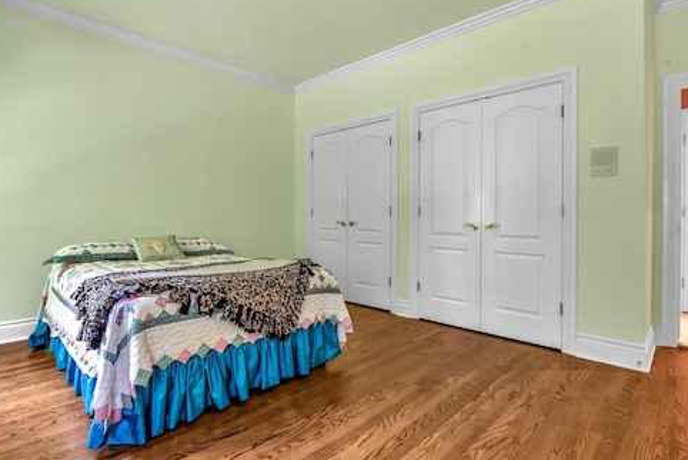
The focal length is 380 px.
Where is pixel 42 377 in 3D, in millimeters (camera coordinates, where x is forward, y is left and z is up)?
(2376, 1925, -936)

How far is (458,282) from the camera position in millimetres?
3576

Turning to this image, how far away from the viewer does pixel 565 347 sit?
2978mm

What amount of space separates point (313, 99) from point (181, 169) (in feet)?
6.30

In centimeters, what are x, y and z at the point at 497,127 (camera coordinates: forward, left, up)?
(328, -129, 87)

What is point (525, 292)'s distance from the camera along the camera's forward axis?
3.18 metres

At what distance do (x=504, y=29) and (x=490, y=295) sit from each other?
224 cm

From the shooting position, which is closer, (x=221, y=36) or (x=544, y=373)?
(x=544, y=373)

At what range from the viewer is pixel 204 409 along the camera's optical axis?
78.9 inches

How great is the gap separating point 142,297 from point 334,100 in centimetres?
352

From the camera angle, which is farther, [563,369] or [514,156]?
[514,156]

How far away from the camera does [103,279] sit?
6.98 feet

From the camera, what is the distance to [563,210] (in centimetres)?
298

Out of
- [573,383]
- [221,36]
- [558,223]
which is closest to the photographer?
[573,383]

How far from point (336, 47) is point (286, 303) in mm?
2819

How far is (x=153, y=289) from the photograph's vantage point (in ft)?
6.21

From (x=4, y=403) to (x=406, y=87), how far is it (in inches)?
155

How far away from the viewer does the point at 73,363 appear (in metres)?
2.24

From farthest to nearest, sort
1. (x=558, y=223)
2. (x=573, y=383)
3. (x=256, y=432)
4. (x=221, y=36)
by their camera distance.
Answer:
1. (x=221, y=36)
2. (x=558, y=223)
3. (x=573, y=383)
4. (x=256, y=432)

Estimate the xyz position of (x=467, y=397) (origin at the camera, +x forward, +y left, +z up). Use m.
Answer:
(2.26, -0.70, -0.95)

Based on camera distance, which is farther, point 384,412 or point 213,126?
point 213,126

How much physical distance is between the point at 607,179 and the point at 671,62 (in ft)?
3.98

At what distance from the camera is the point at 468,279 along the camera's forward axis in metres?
3.51
